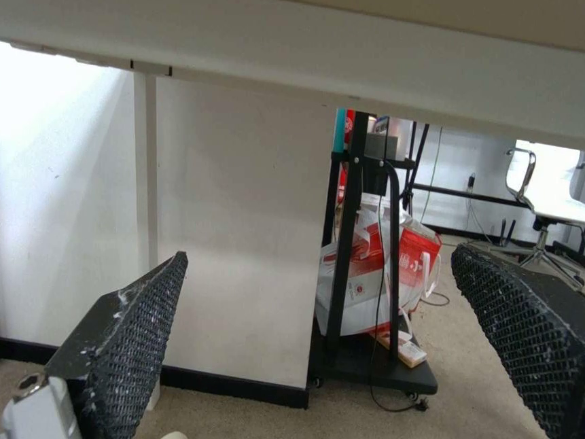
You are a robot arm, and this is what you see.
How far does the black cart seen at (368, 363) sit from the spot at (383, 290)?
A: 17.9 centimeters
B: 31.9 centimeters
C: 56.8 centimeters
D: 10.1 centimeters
A: 17.9 centimeters
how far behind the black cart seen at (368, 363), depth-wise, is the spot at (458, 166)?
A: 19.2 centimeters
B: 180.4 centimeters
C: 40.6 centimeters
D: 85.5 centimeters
B: 180.4 centimeters
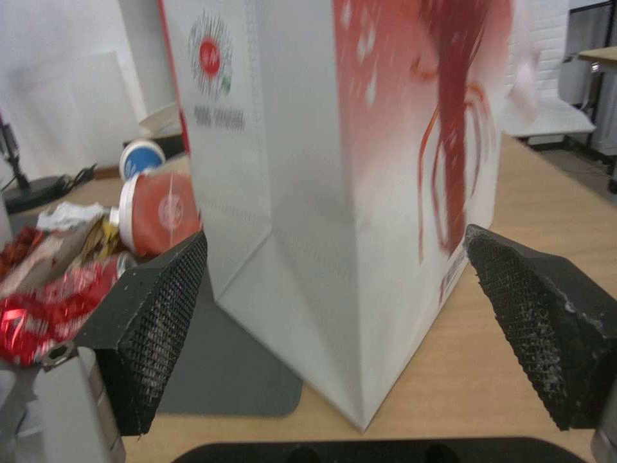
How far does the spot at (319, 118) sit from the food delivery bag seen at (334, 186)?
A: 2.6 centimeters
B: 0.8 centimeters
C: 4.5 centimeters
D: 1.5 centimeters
A: 2.6 centimeters
